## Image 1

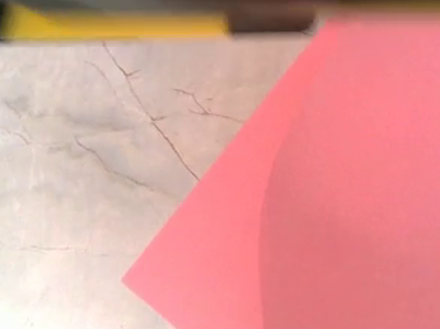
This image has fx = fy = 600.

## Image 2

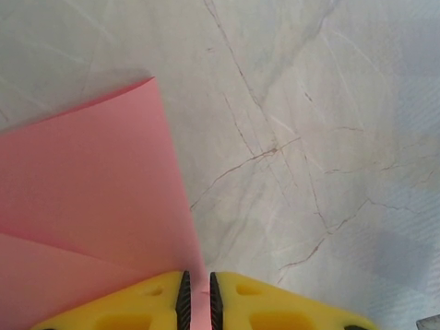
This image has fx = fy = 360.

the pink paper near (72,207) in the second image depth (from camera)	6.9 cm
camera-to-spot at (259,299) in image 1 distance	14.9 cm
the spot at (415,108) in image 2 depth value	19.9 cm
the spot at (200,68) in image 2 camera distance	8.6 cm
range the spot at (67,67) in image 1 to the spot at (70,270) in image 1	5.5 cm
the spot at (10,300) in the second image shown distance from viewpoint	6.4 cm
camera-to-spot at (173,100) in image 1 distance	15.9 cm
